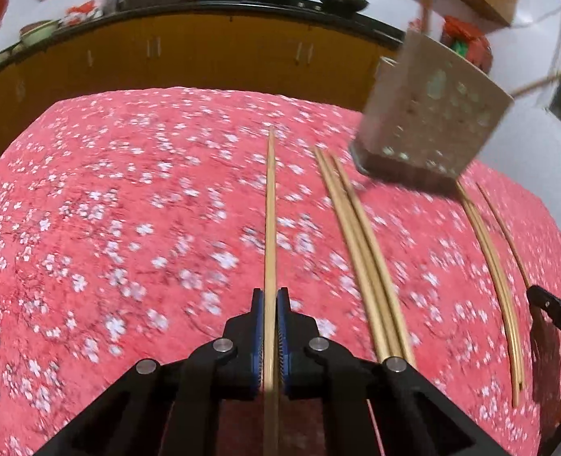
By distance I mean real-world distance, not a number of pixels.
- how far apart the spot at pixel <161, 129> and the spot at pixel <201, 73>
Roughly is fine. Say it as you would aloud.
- One hundred thirteen centimetres.
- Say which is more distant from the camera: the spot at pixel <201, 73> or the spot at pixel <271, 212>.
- The spot at pixel <201, 73>.
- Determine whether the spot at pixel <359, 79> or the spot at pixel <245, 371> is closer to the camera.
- The spot at pixel <245, 371>.
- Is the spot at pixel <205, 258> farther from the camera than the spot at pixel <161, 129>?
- No.
